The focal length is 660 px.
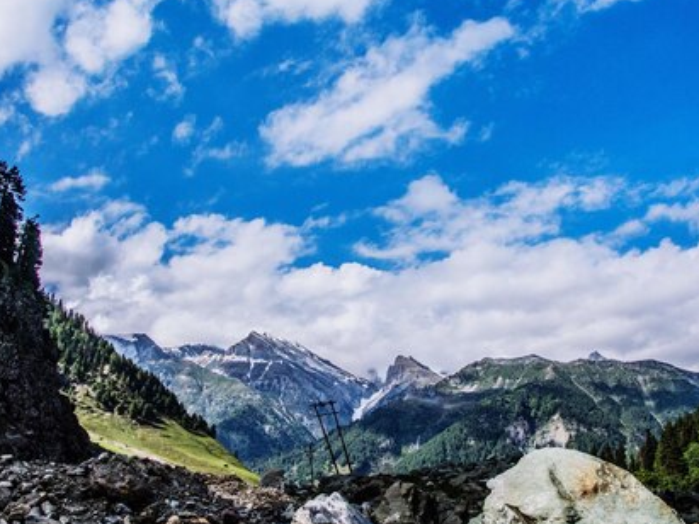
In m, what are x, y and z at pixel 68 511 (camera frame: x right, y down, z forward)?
(-7.49, 6.68, 18.42)

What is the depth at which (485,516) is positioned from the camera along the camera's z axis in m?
19.7

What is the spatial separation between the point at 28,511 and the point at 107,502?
2.68 metres

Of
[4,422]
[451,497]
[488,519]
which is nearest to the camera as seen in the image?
[488,519]

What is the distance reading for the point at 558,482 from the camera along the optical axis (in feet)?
62.4

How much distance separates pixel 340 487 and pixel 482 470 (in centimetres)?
2131

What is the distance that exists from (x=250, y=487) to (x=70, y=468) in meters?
35.5

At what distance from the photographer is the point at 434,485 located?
168 ft

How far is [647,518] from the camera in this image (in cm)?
1790

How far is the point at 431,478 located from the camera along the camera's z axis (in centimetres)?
5956

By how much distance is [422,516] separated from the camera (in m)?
20.0

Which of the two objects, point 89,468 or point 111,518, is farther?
point 89,468

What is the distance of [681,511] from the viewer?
168ft

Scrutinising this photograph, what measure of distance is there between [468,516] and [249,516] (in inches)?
617

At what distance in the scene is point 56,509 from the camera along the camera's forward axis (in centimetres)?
1839

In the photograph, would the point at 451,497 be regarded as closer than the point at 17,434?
Yes

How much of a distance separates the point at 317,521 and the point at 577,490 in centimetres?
762

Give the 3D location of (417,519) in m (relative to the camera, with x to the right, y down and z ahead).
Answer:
(2.05, 7.63, 19.70)

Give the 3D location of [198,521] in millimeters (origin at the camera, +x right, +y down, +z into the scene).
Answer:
(-4106, 7099, 18585)

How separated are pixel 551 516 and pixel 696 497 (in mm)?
47775

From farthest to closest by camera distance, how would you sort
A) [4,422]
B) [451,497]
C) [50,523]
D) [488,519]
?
1. [4,422]
2. [451,497]
3. [488,519]
4. [50,523]

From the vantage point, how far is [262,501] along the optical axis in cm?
4446

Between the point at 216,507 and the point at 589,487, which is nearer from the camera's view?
the point at 589,487
